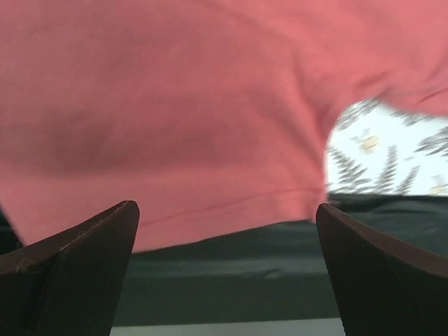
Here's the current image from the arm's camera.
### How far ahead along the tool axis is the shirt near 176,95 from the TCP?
The shirt near 176,95 is 0.058 m ahead.

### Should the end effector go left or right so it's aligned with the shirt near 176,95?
Left, I think.

